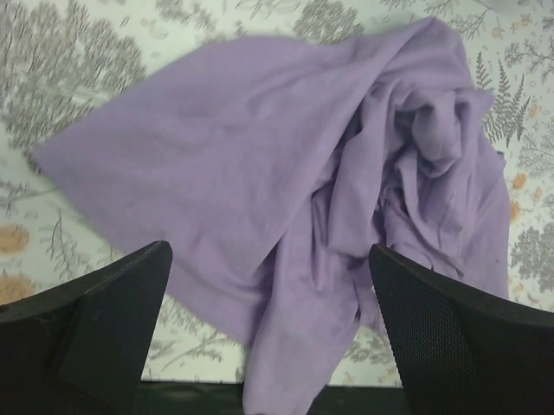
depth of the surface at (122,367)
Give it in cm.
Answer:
It's 10.4 cm away.
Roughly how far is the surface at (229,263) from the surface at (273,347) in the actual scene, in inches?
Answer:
Roughly 3.4 in in a straight line.
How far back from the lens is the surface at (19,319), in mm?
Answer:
Somewhere near 65 mm.
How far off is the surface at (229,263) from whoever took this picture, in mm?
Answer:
The camera is 281 mm from the surface at (229,263).
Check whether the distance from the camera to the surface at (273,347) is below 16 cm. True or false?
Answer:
False.
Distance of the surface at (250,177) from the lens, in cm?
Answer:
Maybe 26.9 cm.
